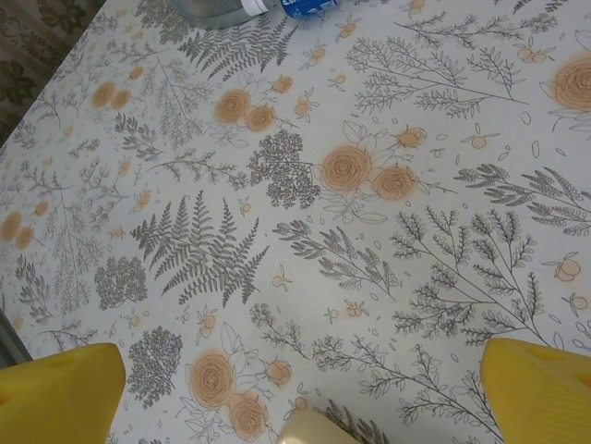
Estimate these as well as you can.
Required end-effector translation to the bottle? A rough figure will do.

10 centimetres to the left / 11 centimetres up / 38 centimetres forward

